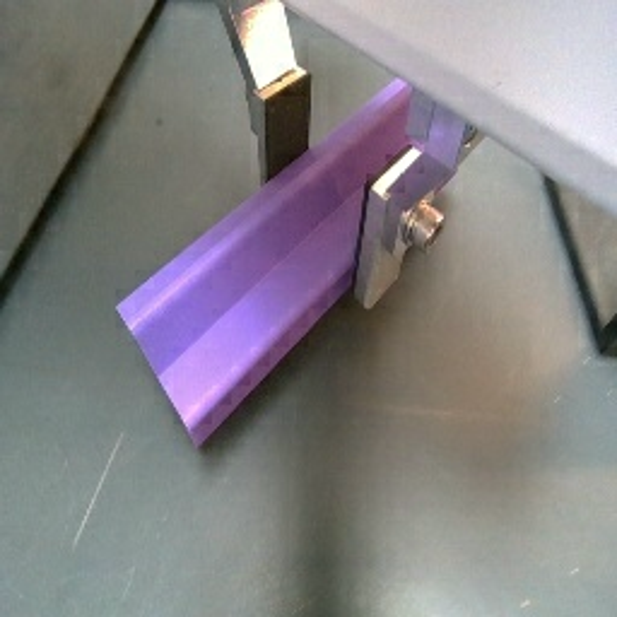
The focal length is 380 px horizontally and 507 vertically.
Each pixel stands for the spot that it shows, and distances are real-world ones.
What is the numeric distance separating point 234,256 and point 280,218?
23mm

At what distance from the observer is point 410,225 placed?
0.378 ft

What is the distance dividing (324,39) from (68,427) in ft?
0.784

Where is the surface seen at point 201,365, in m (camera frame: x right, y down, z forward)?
(-0.033, 0.013, 0.125)

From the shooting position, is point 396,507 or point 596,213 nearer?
point 396,507

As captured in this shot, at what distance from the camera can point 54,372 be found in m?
0.148

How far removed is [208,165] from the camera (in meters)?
0.203

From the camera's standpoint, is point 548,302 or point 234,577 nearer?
point 234,577

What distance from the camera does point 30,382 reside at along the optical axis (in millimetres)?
146

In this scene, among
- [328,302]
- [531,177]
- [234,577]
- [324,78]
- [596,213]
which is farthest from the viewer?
[324,78]

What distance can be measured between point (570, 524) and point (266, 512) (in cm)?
9.8

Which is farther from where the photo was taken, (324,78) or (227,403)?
(324,78)

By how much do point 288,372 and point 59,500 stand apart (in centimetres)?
8.5

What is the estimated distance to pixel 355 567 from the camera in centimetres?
11.6

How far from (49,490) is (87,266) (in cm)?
7.7

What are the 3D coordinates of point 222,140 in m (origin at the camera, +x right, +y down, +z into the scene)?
(-0.044, -0.072, 0.213)

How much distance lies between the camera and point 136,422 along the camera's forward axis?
13.8cm

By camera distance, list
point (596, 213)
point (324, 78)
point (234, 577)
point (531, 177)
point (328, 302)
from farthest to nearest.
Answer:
point (324, 78)
point (531, 177)
point (596, 213)
point (328, 302)
point (234, 577)

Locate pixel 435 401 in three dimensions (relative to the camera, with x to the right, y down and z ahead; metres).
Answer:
(0.050, 0.025, 0.140)

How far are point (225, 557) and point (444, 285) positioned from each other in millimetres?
118

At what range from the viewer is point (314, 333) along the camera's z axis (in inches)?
6.08

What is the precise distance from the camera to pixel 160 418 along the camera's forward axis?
139 millimetres

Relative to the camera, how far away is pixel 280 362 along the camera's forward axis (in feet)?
0.488
